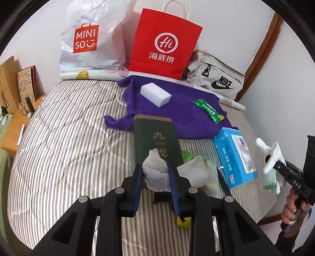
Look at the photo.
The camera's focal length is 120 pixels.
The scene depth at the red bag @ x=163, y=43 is 338 mm.
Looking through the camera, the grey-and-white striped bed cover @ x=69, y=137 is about 213 mm away.
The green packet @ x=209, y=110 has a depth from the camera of 394 mm.
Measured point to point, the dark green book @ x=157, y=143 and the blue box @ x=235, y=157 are 197 mm apart.
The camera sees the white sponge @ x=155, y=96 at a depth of 323 mm.
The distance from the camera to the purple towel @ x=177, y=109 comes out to 356 mm.
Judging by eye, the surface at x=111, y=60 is 331 mm from the camera.
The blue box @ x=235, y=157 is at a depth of 241 mm.
